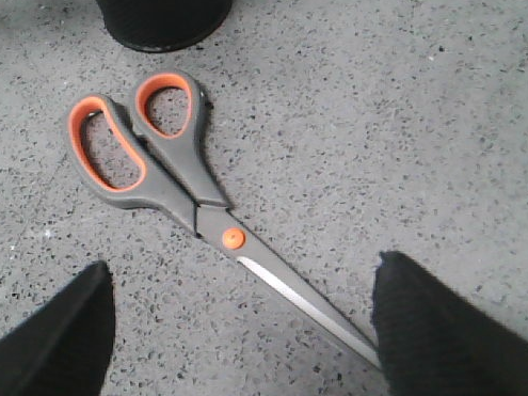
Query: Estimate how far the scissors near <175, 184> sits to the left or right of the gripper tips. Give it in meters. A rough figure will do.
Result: left: 0.03 meters
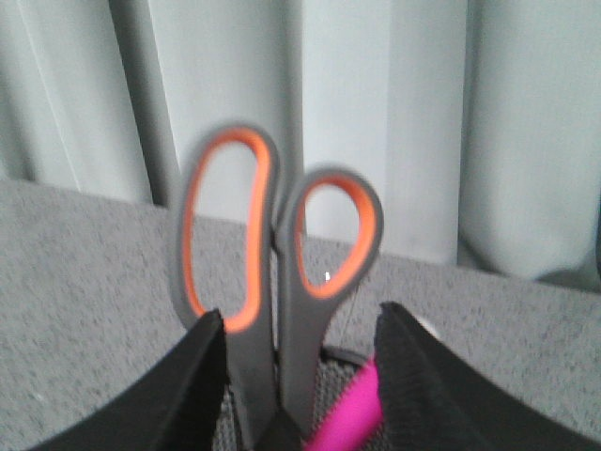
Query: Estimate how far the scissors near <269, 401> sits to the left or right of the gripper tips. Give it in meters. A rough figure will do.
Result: left: 0.01 meters
